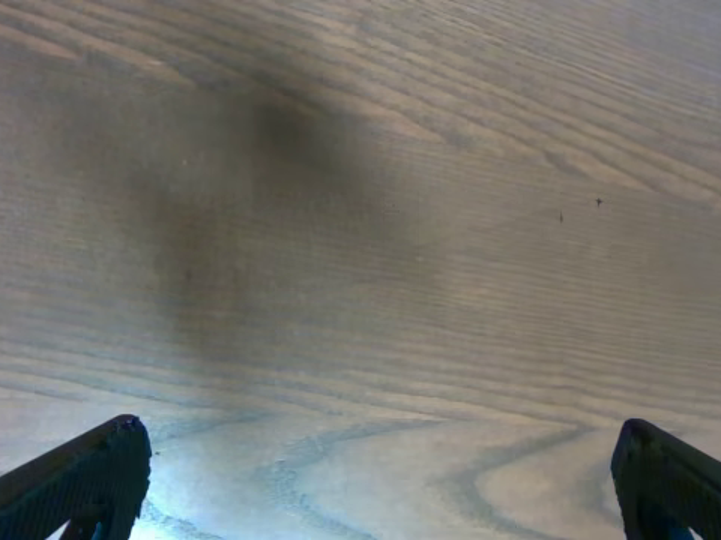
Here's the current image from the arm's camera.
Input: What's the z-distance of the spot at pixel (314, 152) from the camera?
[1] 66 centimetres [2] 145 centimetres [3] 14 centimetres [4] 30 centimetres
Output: 4
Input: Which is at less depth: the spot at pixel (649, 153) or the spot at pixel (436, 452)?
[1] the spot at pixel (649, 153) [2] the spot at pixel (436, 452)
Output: 2
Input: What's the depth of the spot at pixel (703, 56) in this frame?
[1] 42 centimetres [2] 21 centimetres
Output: 1
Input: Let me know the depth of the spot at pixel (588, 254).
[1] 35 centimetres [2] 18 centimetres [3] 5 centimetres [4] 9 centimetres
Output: 1
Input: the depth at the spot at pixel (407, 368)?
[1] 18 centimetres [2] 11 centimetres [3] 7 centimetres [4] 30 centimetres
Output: 4
